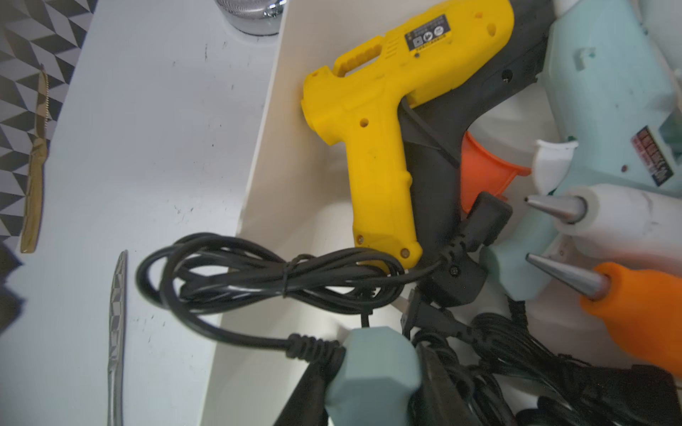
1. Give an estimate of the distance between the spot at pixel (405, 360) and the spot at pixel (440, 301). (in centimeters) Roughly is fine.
About 5 cm
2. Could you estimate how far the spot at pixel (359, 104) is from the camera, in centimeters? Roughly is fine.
About 12 cm
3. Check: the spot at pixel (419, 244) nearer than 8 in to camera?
Yes
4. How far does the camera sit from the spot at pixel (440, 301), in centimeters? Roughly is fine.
About 12 cm
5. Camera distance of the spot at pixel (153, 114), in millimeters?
About 240 mm
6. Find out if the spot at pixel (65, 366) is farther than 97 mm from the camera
Yes
